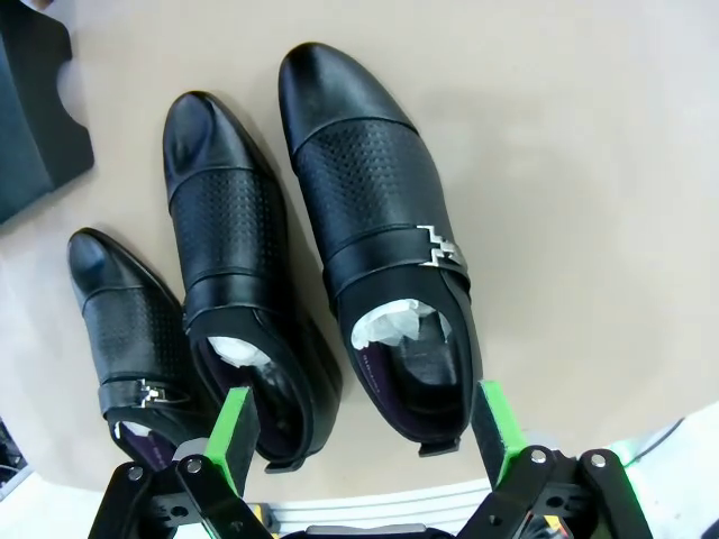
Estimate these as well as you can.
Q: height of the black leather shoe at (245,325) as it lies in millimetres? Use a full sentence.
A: As it sits, the black leather shoe at (245,325) is 96 mm tall.
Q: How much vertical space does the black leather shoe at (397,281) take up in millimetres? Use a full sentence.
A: The black leather shoe at (397,281) rises 94 mm from the work surface.
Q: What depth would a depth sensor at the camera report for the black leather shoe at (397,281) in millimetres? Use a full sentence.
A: The camera's distance to the black leather shoe at (397,281) comes out to 209 mm.
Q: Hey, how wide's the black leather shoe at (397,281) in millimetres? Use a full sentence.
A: The black leather shoe at (397,281) has a width of 77 mm.
